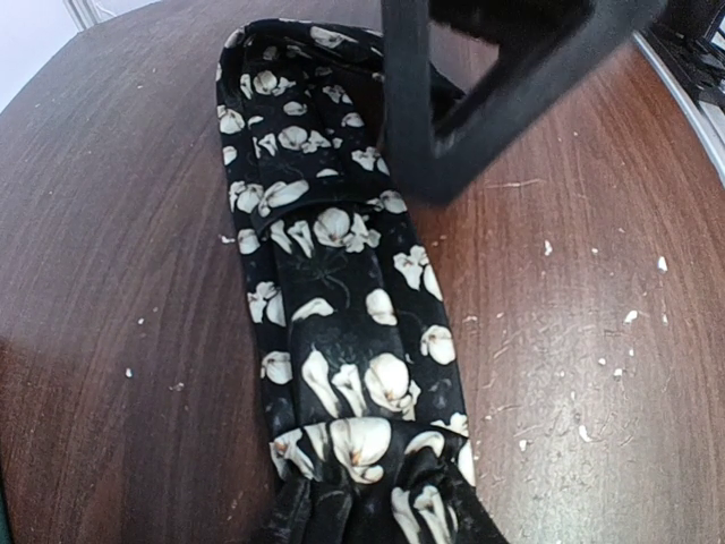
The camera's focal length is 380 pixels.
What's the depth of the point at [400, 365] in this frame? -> 107 mm
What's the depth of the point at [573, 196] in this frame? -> 144 mm
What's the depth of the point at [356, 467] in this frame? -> 83 mm
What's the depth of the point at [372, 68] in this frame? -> 183 mm
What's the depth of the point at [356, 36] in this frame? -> 183 mm
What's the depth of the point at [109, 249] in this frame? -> 154 mm
